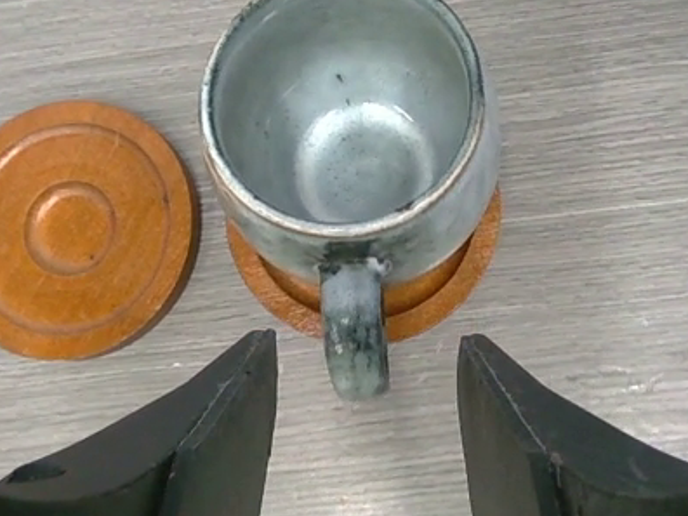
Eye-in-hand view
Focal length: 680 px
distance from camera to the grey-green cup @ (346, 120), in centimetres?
26.8 centimetres.
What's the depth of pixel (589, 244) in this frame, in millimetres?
267 millimetres.
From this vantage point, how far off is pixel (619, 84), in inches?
10.8 inches.
